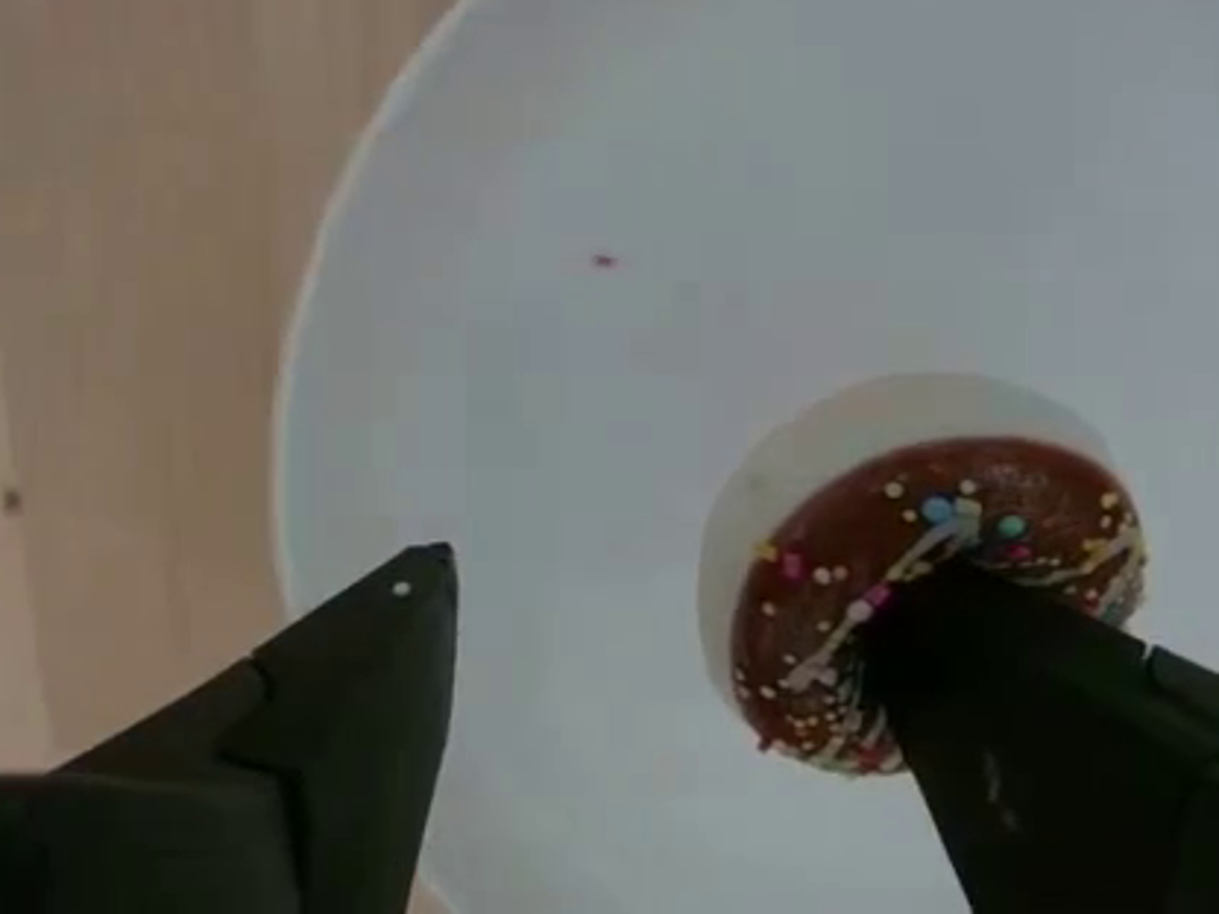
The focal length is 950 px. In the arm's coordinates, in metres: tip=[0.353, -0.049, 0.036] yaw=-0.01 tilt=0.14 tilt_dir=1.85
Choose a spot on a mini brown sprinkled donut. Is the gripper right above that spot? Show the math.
Mini brown sprinkled donut: at (819, 552)
Spot straight below the gripper: (644, 474)
Offset right in the picture ≈ 0.014 m
Offset up in the picture ≈ 0.008 m, ignoring height (the point only appears below the landing spot because of the viewpoint)
Picture right, in the arm's axes = (cos(yaw), sin(yaw)) = (cos(-0.01), sin(-0.01)) = (1.000, -0.010)
Picture up, in the arm's axes = (-sin(yaw), cos(yaw)) = (0.010, 1.000)
Move = offset right × picture right + offset up × picture up = 0.014 × (1.000, -0.010) + 0.008 × (0.010, 1.000) = (0.014, 0.008) m
New position = tip + move = (0.353, -0.049) + (0.014, 0.008) = (0.367, -0.041) m
Distance to move = √(0.014² + 0.008²) = 0.016 m
Lined up (within 0.02 m)? 0.016 < 0.02, so yes
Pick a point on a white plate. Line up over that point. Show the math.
White plate: at (499, 209)
Spot straight below the gripper: (644, 474)
Offset right in the picture ≈ -0.021 m
Offset up in the picture ≈ 0.039 m
Picture right, in the arm's axes = (cos(yaw), sin(yaw)) = (cos(-0.01), sin(-0.01)) = (1.000, -0.010)
Picture up, in the arm's axes = (-sin(yaw), cos(yaw)) = (0.010, 1.000)
Move = offset right × picture right + offset up × picture up = -0.021 × (1.000, -0.010) + 0.039 × (0.010, 1.000) = (-0.021, 0.039) m
New position = tip + move = (0.353, -0.049) + (-0.021, 0.039) = (0.332, -0.010) m
Distance to move = √((-0.021)² + 0.039²) = 0.044 m
Lined up already (within 0.02 m)? 0.044 ≥ 0.02, so no
